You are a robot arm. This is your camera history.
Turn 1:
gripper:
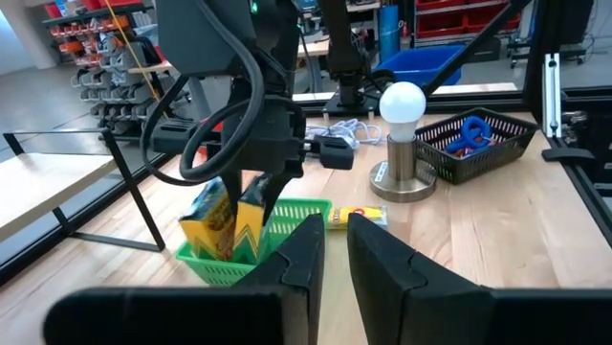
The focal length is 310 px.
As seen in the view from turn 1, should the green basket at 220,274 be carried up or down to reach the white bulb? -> up
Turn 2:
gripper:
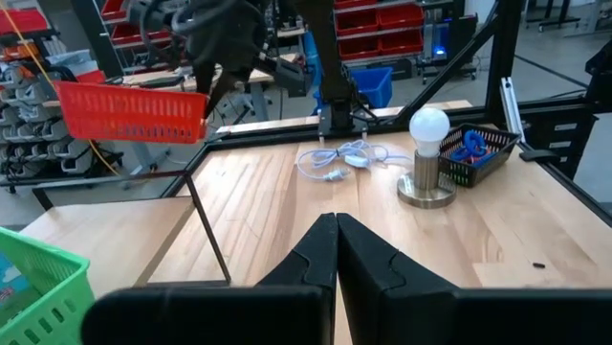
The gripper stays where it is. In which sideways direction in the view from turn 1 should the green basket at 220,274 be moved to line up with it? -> right
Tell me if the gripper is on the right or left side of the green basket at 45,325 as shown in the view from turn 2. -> right
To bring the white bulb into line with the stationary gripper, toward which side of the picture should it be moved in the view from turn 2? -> left
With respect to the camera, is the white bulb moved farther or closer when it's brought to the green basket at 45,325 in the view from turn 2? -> closer
